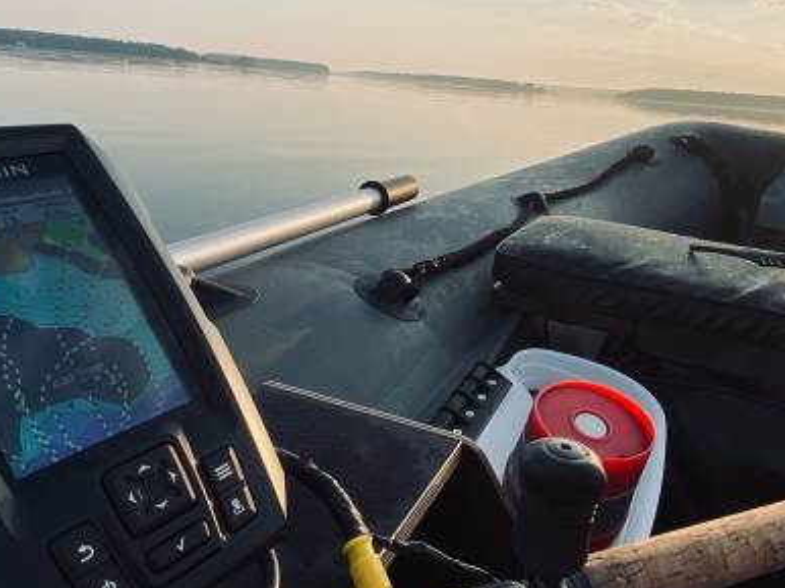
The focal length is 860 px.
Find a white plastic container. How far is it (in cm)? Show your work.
Pixel: (550, 373)
Edges: (495, 369), (661, 487)
Apparent size = sqrt((661 - 495)**2 + (487 - 369)**2) = 204 px
True size ~ 14.5 cm
Distance from the camera = focal length * true size / apparent size = 860 * 14.5 / 204 = 61.1 cm
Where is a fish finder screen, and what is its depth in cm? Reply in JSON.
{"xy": [37, 316], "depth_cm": 29.8}
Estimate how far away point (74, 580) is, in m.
0.255
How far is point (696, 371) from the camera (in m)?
0.680
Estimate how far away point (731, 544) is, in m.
0.309
